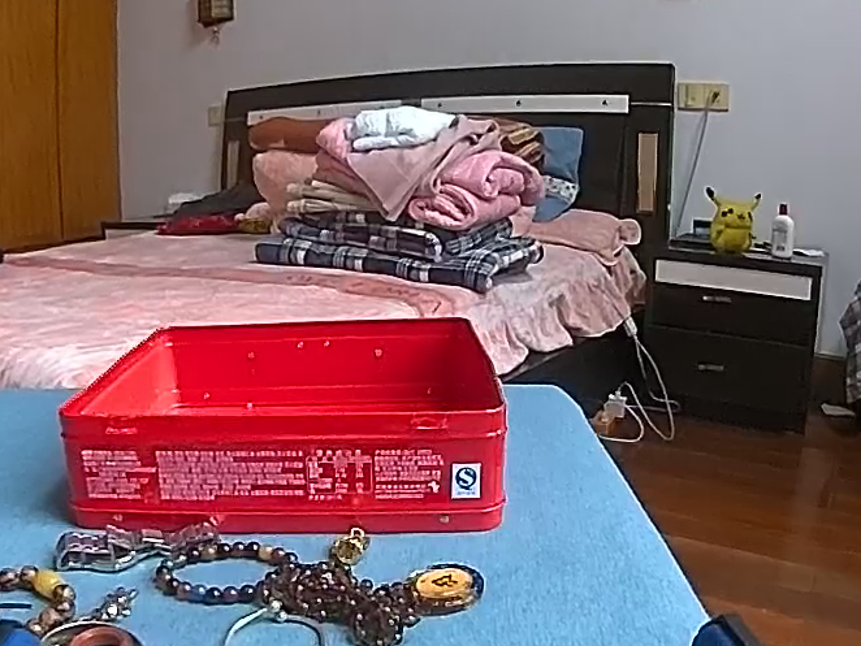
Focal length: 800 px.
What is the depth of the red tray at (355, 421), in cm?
42.6
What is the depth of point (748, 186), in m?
2.251
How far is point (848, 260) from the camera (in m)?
2.109
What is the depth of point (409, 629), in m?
0.335
